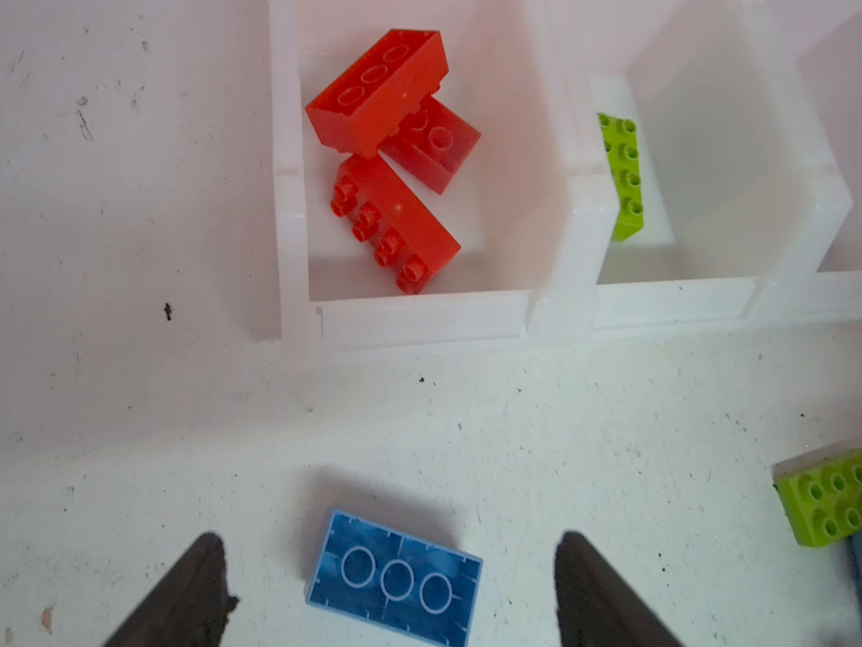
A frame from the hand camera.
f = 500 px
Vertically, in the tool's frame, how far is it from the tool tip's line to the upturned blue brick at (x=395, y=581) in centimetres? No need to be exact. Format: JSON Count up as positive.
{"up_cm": -10}
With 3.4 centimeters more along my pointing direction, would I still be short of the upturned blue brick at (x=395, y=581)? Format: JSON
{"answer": true}
